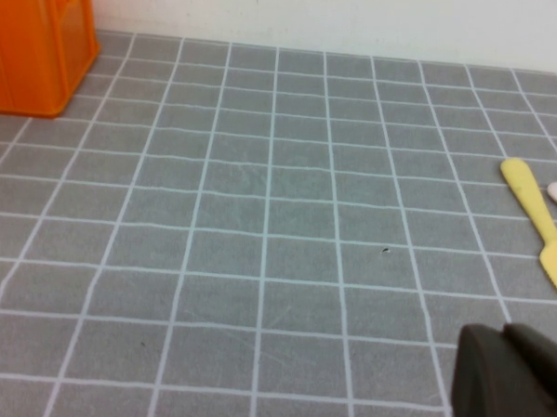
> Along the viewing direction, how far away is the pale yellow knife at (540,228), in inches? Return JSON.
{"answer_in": 15}
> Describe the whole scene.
A grey surface marked with a grid of pale lines fills most of the view and is largely empty. A bright orange object stands at the top left, and a yellow utensil-like object is partly visible at the right edge. A dark, blurry shape covers the bottom right corner.
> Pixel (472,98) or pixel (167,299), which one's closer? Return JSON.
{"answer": "pixel (167,299)"}
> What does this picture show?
It shows a mostly bare grey surface with a pale grid, an orange object at the top left and a yellow utensil-like item at the right edge.
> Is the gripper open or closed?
It can't be told, because only a dark, blurry part of what is probably the gripper shows at the bottom right corner.
